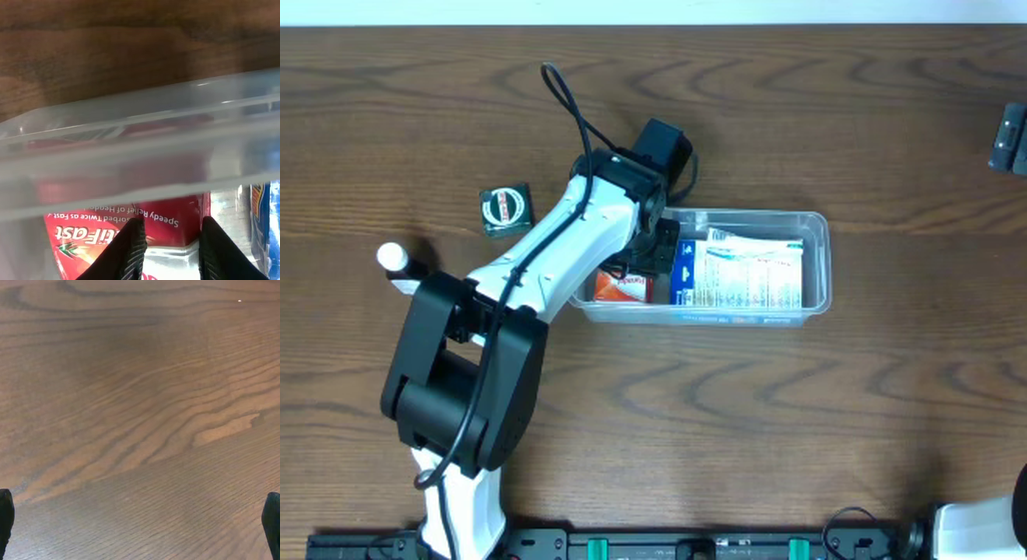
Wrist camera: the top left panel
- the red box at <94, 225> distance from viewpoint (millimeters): 101
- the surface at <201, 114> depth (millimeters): 117
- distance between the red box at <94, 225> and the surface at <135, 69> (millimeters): 70
